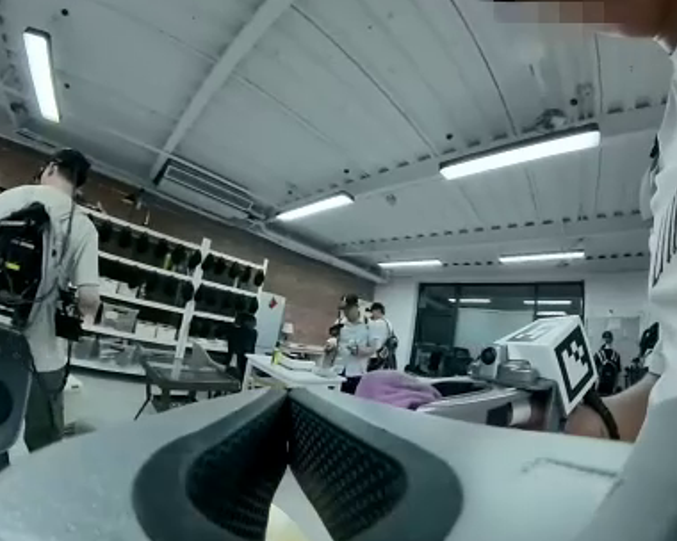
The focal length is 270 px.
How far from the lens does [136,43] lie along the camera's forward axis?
1.262 m

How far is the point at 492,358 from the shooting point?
26.0 centimetres

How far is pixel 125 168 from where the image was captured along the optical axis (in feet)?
9.790

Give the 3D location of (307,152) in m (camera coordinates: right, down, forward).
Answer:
(-0.305, -1.275, 2.724)

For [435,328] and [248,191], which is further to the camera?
[435,328]

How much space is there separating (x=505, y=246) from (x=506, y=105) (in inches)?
116.26

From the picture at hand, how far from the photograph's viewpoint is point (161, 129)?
233.0cm

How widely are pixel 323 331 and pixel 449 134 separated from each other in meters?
4.103

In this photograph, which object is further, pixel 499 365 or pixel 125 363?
pixel 125 363

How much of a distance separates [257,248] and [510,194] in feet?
12.395

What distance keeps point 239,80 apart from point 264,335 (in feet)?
11.347

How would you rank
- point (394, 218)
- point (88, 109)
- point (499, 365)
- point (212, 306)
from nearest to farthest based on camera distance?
point (499, 365) → point (88, 109) → point (212, 306) → point (394, 218)

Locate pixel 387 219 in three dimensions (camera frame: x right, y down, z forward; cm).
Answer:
(77.5, -78.6, 420.7)

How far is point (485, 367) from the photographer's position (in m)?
0.259

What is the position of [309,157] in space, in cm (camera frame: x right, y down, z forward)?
(-29.6, -125.2, 281.6)

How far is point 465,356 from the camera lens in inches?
194.80

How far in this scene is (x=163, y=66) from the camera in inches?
60.09

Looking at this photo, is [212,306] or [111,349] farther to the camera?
[212,306]

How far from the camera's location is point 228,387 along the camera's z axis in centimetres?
180.5

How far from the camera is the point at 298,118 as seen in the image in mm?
2180

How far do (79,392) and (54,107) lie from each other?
2504 millimetres

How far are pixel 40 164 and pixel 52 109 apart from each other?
1.573 meters

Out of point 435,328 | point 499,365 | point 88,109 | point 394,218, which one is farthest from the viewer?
point 435,328
